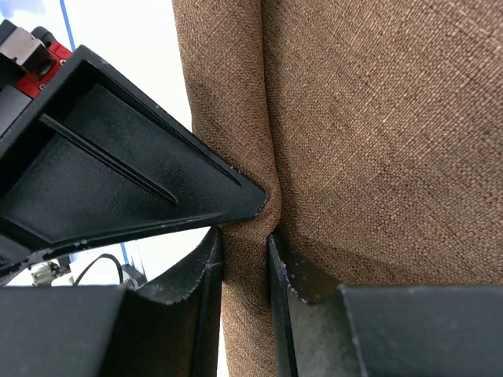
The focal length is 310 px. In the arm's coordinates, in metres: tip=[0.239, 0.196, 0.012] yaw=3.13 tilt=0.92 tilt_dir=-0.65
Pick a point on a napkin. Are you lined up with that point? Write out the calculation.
Napkin: pixel (378, 118)
Where the gripper would land, going straight down: (261, 221)
Offset right in the image ≈ 0.053 m
Offset up in the image ≈ 0.058 m
Image right, in the arm's axes = (cos(yaw), sin(yaw)) = (cos(3.13), sin(3.13)) = (-1.000, 0.012)
Image up, in the arm's axes = (-sin(yaw), cos(yaw)) = (-0.012, -1.000)
Move = offset right · image right + offset up · image up = 0.053 · (-1.000, 0.012) + 0.058 · (-0.012, -1.000) = (-0.054, -0.057) m
New position = tip + move = (0.239, 0.196) + (-0.054, -0.057) = (0.185, 0.139) m
Length of the move = √((-0.054)² + (-0.057)²) = 0.079 m
Lined up (within 0.02 m)? 0.079 ≥ 0.02, so no
